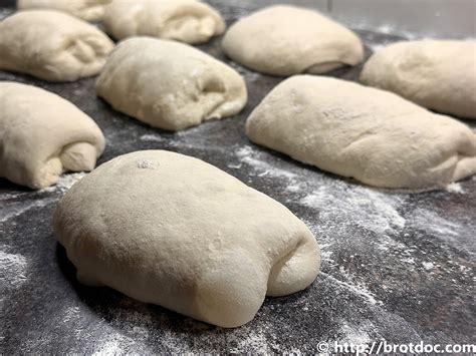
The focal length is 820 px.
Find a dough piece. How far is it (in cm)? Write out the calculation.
Position in the image: (184, 237)
Endpoints: (57, 207), (318, 269)
Size in pixels = sqrt((318 - 57)^2 + (269 - 207)^2) = 268 px
Real size: about 11.5 cm
Distance = focal length * real size / size in pixels = 820 * 11.5 / 268 = 35.2 cm
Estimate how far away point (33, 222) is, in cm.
41.2
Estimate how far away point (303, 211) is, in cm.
42.1
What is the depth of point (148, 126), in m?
0.510
